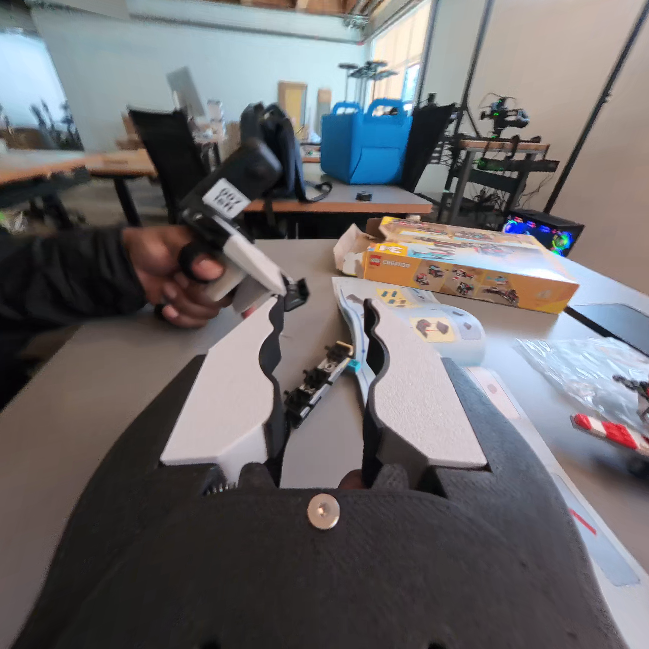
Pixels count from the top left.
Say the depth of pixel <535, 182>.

2.50 m.

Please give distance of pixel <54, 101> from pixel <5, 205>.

5.25 m.

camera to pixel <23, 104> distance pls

3.97 m.

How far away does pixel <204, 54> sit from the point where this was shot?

4.59 m.

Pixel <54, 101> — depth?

4.27 m.

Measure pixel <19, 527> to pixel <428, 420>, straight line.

0.22 m.

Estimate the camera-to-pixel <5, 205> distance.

1.11 m.

